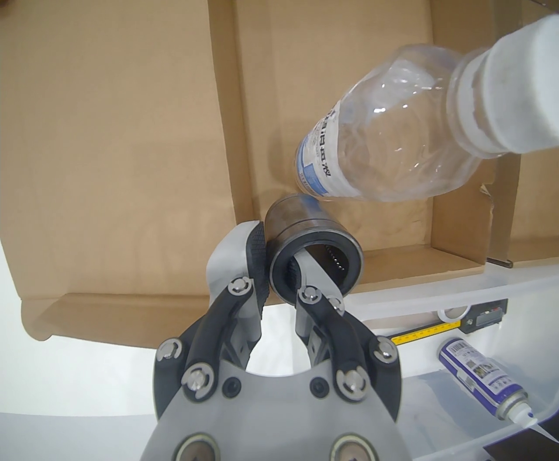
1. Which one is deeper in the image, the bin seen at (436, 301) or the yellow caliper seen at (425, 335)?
Comparing how far the yellow caliper seen at (425, 335) and the bin seen at (436, 301) are from the camera, the farther is the yellow caliper.
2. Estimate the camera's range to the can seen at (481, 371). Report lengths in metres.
The camera depth at the can seen at (481, 371) is 0.217 meters.
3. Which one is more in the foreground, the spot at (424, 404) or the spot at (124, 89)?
In the depth comparison of the spot at (424, 404) and the spot at (124, 89), the closer one is the spot at (124, 89).
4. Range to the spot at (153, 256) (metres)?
The photo places the spot at (153, 256) at a depth of 0.174 meters.
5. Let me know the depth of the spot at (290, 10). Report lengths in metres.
The spot at (290, 10) is at a depth of 0.182 meters.
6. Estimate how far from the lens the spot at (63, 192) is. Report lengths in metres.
In this image, the depth of the spot at (63, 192) is roughly 0.180 meters.
